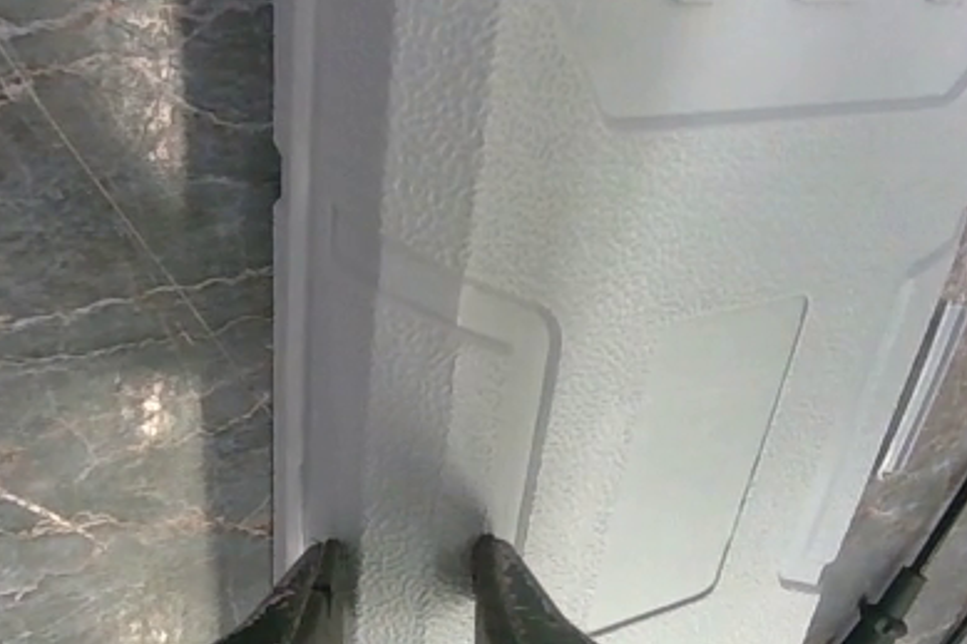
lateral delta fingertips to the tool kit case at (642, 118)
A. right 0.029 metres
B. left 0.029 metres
A

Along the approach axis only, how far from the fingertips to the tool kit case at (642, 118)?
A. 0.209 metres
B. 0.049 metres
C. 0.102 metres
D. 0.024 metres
D

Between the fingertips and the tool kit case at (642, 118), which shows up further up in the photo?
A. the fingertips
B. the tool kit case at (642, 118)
B

